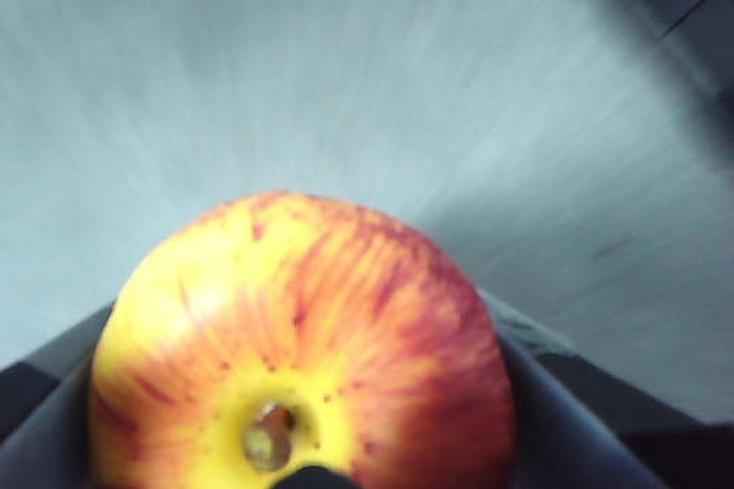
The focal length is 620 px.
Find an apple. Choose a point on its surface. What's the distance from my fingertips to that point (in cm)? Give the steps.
Where the fingertips would meet: at (303, 305), depth: about 13.4 cm
Apple: at (298, 331), depth: about 8.0 cm
Forward = object depth - fingertip depth = 8.0 - 13.4 = -5.4 cm
Right of the fingertips: about -0.1 cm
Down from the fingertips: about -0.7 cm
Distance = sqrt(forward^2 + right^2 + down^2) = sqrt((-5.4)^2 + (-0.1)^2 + (-0.7)^2) = 5.4 cm
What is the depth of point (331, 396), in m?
0.080
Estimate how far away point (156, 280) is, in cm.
8.9
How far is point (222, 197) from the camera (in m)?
0.229
